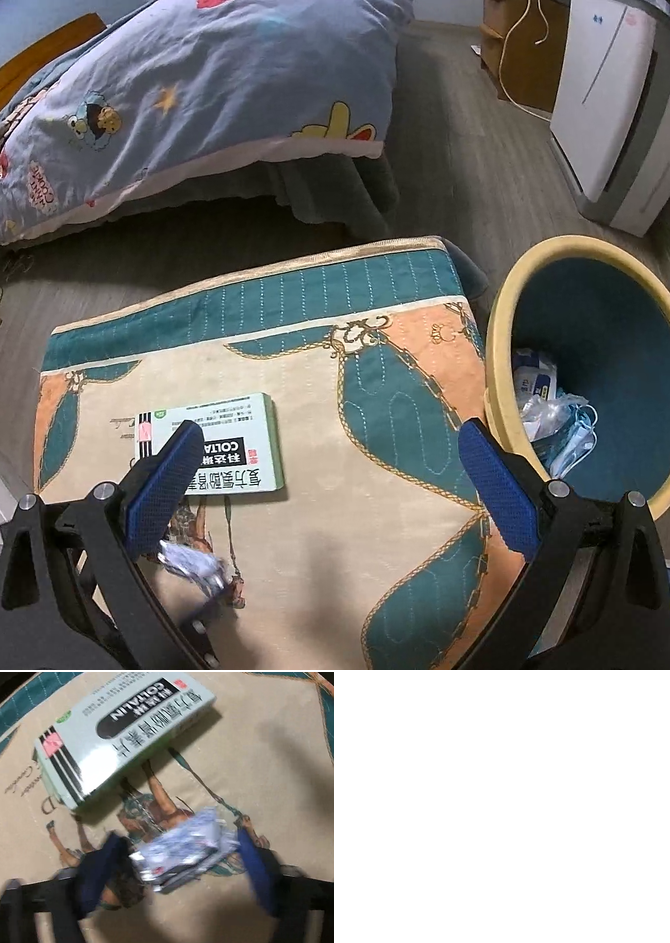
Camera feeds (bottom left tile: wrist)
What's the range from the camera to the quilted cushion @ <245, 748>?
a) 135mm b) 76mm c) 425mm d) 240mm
a
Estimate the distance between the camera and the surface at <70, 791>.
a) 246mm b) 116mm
b
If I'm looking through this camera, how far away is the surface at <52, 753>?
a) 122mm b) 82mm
a
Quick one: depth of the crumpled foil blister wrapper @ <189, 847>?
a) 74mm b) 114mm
b
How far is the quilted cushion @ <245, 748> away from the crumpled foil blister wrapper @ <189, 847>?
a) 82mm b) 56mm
a
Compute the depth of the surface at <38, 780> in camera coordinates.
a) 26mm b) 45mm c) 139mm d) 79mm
c
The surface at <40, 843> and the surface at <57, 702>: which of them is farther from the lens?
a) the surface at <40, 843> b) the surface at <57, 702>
b
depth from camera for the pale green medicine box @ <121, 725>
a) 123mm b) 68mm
a
